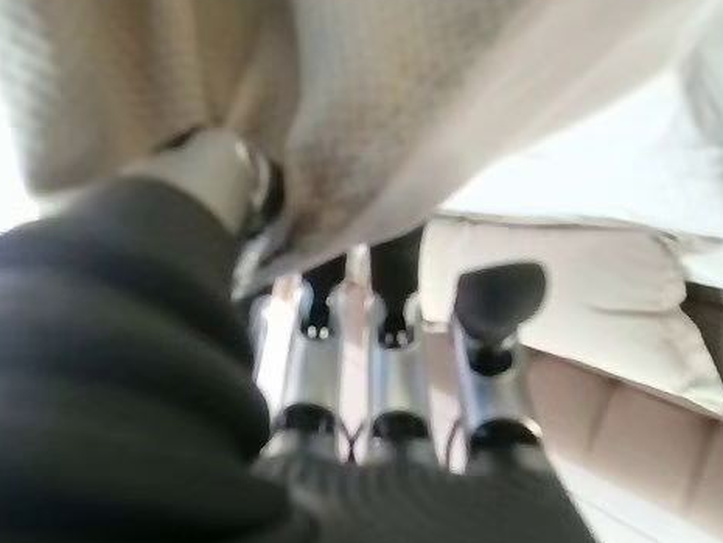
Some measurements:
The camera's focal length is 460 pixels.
(1) Looking at this photo, what's the depth of point [590, 495] in cm? Answer in a sentence.
Solution: The depth of point [590, 495] is 110.3 centimetres.
(2) Tell me by how much point [580, 448] is farther from the camera than point [392, 378]. Measure in cm. Answer in a sentence.
Solution: Measured from the camera, point [580, 448] sits behind point [392, 378] by 91.2 centimetres.
(3) I need the actual distance from point [580, 448] to point [392, 378], not the on-screen one. Measure in cm. Answer in a sentence.
Solution: From point [580, 448] to point [392, 378] it is 108.9 centimetres.
(4) Quick one: depth of point [636, 254] in cm? Answer in a sentence.
Solution: In camera coordinates, point [636, 254] has a depth of 78.0 centimetres.
(5) Would you say point [628, 361] or point [408, 436] is farther from the camera? Answer in a sentence.
Solution: Comparing point [628, 361] with point [408, 436], the object at greater depth is point [628, 361].
